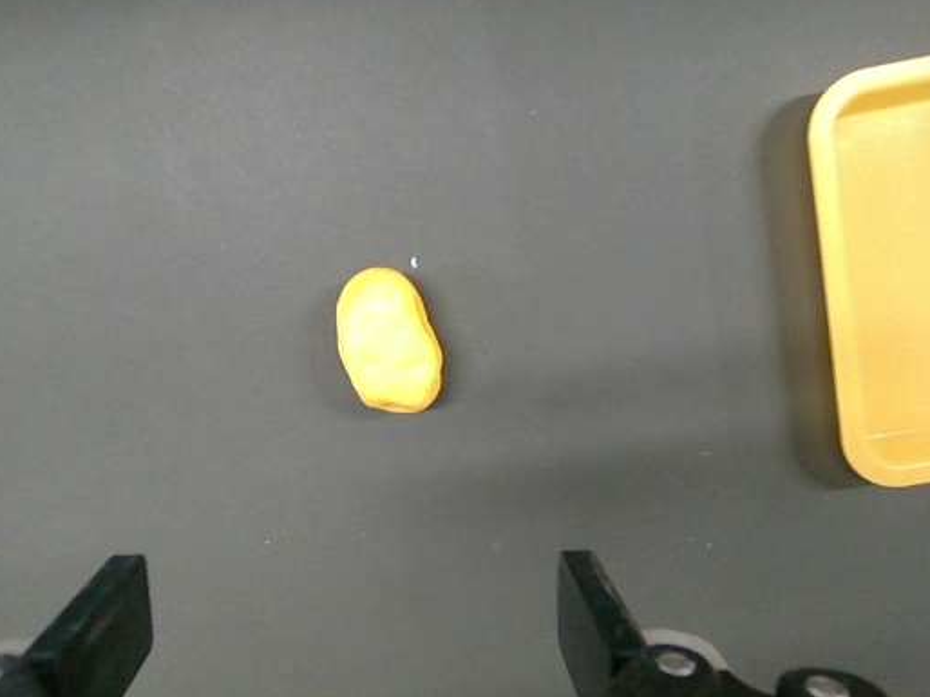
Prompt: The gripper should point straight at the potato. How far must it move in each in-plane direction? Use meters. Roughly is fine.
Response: Right 0.00 metres; up 0.03 metres

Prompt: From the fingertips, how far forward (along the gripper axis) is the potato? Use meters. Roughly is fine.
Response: 0.26 metres

